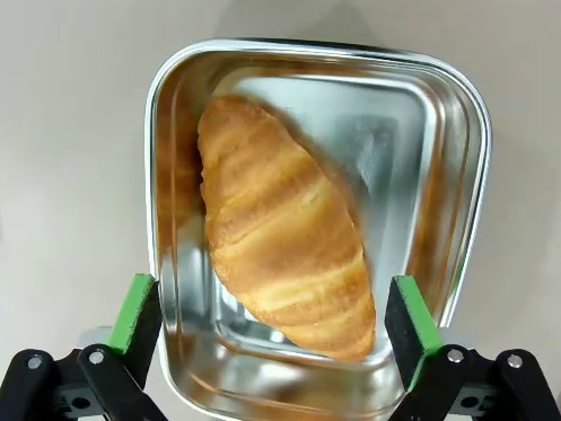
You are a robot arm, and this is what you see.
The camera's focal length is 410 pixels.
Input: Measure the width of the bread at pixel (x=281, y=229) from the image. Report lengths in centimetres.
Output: 6.2 cm
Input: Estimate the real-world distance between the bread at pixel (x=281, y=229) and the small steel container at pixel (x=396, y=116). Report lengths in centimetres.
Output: 7.2 cm
